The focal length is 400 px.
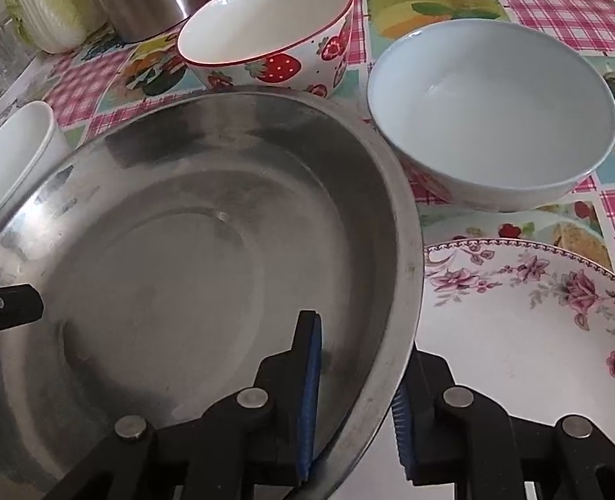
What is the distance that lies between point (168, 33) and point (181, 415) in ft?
1.258

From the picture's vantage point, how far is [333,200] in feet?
0.529

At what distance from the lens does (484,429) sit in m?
0.066

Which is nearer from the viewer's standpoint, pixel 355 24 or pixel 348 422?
pixel 348 422

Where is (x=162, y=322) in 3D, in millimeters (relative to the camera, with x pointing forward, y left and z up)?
(167, 65, -33)

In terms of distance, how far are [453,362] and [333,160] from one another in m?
0.096

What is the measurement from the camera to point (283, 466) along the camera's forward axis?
0.220 ft

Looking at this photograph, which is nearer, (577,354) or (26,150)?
(577,354)

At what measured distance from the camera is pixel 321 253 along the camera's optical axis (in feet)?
0.515

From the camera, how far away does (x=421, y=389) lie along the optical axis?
0.084 m

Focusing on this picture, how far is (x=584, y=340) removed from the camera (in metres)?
0.132

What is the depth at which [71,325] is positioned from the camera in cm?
18.1

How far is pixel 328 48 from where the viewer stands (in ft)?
0.644

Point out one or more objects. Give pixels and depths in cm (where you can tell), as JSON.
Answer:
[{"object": "large steel plate", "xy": [180, 256], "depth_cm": 18.2}, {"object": "floral plate", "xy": [554, 359], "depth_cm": 13.5}, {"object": "strawberry bowl", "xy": [270, 36], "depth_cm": 24.8}, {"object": "pale blue bowl", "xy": [490, 120], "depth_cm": 17.6}, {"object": "square white bowl", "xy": [6, 165]}]

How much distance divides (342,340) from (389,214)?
0.046m

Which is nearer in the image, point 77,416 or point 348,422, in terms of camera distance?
point 348,422

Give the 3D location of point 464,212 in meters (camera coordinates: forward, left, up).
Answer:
(0.184, -0.078, 0.018)

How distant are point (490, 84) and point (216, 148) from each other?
15.0 centimetres
